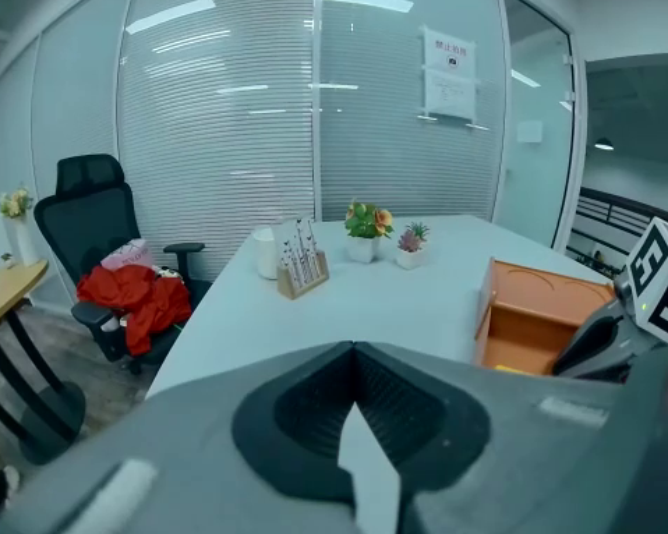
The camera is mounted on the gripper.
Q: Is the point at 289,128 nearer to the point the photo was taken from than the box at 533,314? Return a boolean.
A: False
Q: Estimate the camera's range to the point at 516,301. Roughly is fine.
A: ~23 cm
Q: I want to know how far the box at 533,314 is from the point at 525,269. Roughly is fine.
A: ~13 cm
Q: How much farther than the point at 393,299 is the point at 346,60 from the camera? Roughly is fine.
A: ~30 cm
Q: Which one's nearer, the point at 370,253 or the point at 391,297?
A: The point at 391,297
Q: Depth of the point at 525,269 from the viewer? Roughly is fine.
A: ~29 cm
